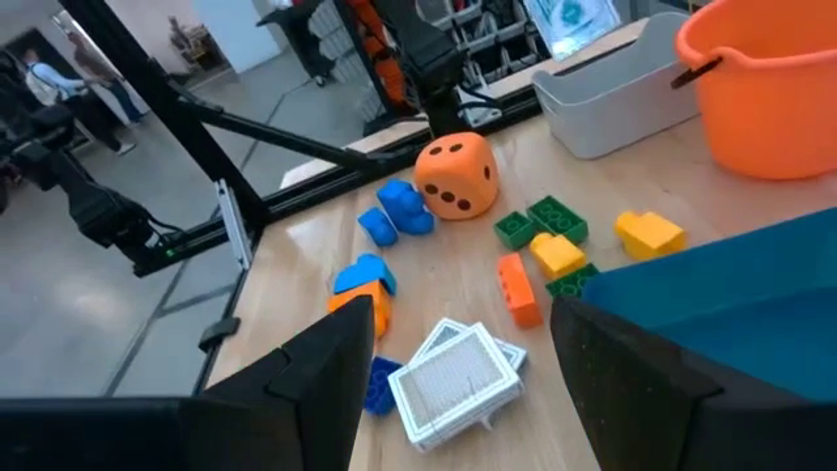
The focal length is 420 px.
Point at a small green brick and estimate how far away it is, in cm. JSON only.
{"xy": [515, 228], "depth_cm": 44.1}
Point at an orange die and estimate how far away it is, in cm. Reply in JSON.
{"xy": [458, 182], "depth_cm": 49.0}
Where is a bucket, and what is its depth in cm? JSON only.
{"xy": [756, 45], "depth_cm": 40.3}
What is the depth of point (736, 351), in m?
0.29
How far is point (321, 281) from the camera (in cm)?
55.2
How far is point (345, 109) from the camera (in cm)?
348.3
